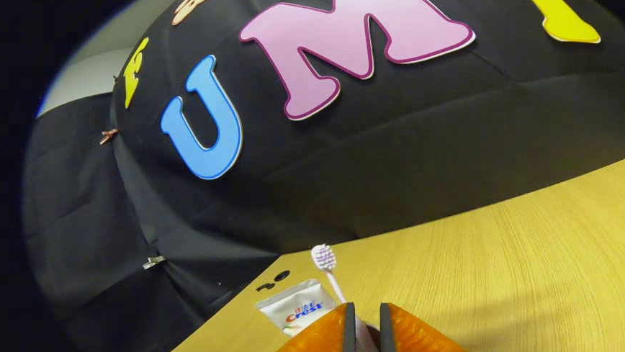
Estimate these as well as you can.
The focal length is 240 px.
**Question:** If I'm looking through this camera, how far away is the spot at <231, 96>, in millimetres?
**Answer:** 483 mm

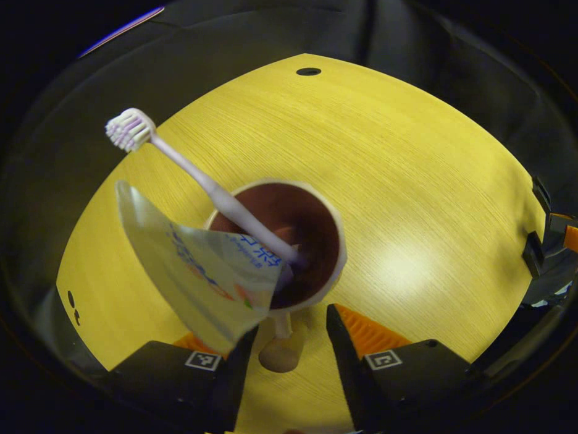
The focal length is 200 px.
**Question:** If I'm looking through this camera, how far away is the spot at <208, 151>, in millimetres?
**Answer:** 260 mm

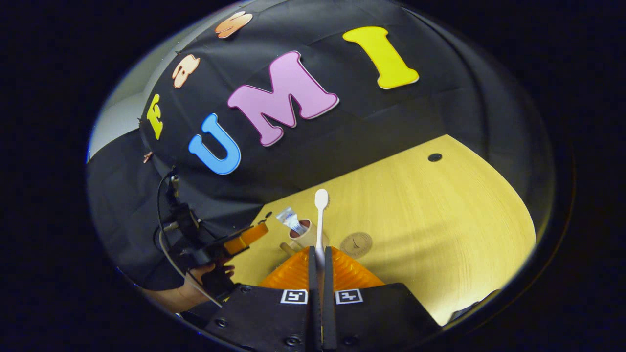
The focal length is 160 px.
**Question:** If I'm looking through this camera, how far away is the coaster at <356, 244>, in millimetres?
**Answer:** 352 mm

